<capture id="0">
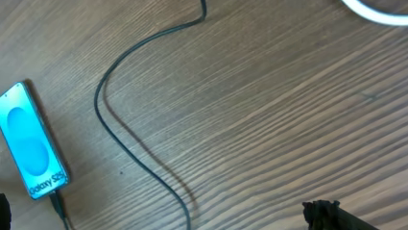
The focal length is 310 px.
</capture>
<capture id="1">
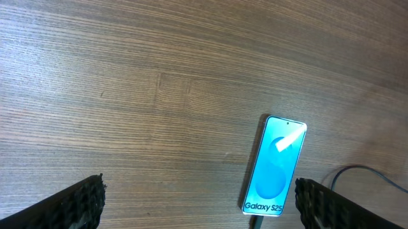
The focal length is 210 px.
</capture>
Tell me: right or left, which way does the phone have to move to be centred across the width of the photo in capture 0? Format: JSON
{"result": "right"}
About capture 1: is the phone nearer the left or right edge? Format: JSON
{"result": "right"}
